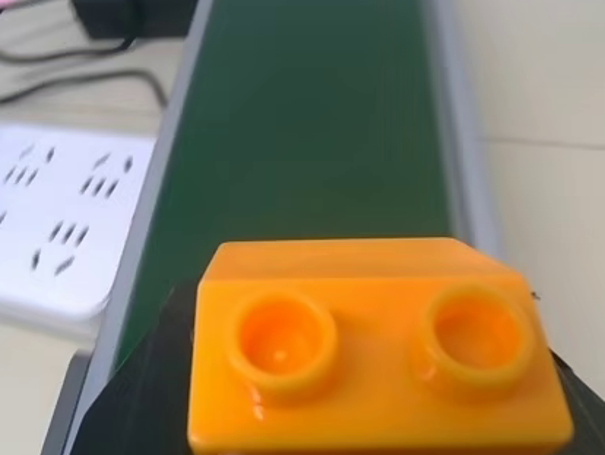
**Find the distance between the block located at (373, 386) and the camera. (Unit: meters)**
Roughly 0.059 meters.

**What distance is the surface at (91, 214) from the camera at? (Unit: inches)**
Roughly 9.9 inches.

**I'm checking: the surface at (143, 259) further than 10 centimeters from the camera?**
Yes.

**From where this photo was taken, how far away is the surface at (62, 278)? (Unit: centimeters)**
Roughly 23.0 centimeters.

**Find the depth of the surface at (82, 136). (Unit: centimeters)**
Roughly 29.4 centimeters.

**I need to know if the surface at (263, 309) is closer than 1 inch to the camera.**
No.

